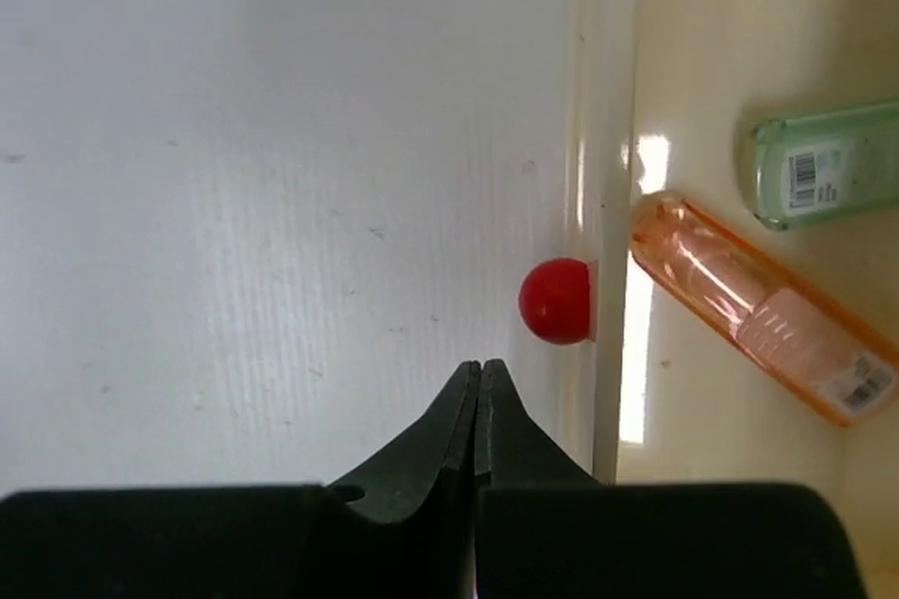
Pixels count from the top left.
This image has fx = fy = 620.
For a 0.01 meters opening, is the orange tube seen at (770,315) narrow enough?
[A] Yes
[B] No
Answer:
B
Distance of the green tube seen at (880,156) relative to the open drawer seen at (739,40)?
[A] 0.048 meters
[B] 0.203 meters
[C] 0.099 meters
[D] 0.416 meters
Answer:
A
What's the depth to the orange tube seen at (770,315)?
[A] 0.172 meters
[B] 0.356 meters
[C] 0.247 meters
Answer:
A
